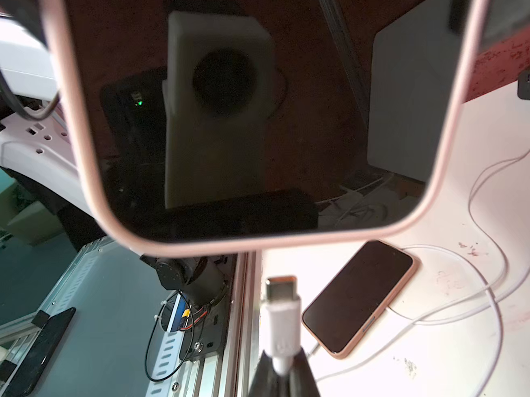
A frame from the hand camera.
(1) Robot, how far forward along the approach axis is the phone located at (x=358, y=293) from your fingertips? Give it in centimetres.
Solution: approximately 19.3 centimetres
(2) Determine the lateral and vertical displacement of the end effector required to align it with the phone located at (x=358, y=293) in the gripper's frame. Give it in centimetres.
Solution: right 9.5 centimetres and down 15.1 centimetres
